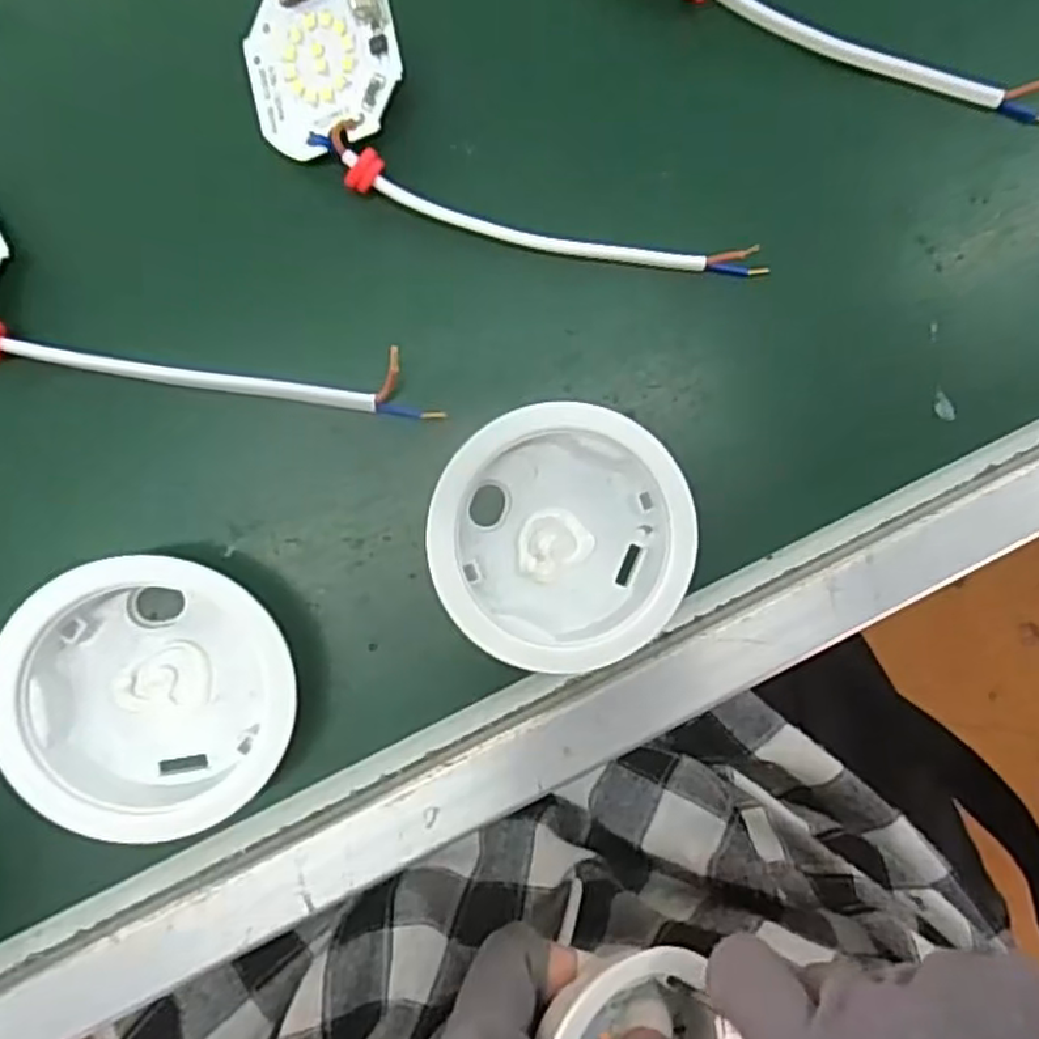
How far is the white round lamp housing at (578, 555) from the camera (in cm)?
25.6
